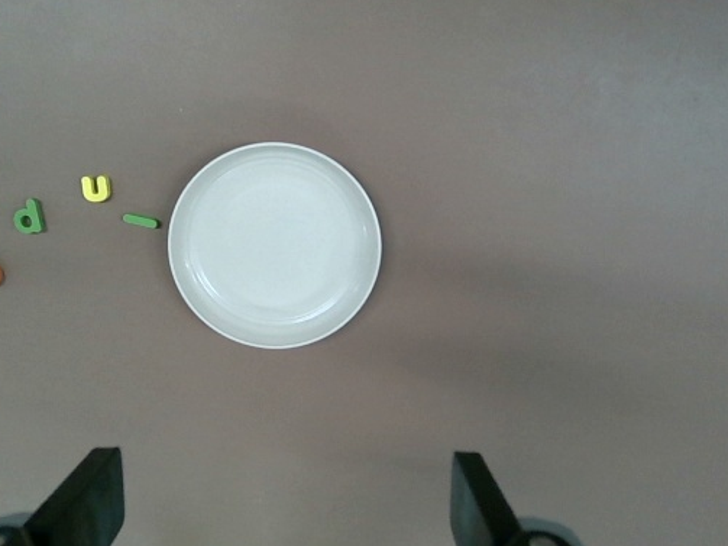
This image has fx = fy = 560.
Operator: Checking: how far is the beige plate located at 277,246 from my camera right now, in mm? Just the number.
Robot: 541
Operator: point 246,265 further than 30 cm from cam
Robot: yes
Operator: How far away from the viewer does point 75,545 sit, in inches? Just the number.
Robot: 4.7
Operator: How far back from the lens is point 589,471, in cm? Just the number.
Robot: 62.7
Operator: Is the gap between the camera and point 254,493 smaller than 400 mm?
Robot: no
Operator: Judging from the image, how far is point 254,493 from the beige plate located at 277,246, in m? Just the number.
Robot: 0.279
